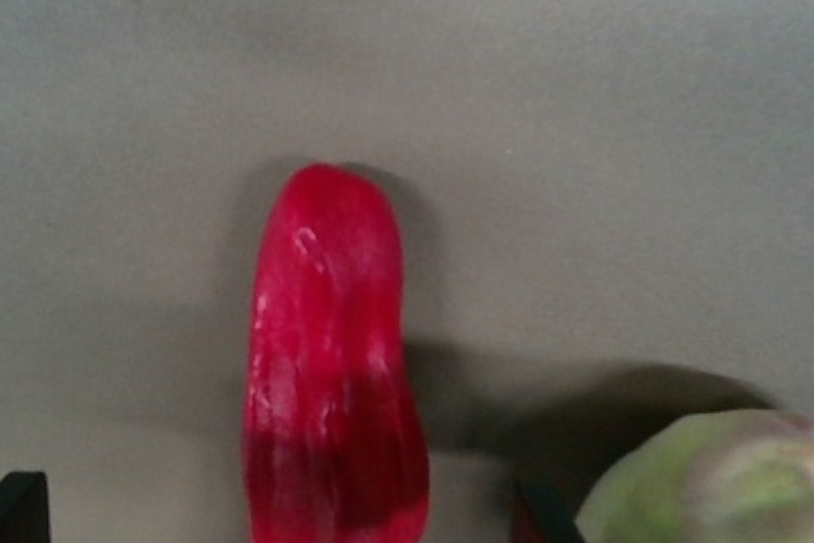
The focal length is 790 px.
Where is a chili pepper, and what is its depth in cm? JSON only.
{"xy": [329, 430], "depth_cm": 15.8}
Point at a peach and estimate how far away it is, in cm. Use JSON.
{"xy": [770, 531], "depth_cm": 13.1}
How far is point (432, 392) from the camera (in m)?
0.184
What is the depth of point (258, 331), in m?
0.161
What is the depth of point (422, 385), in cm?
18.4
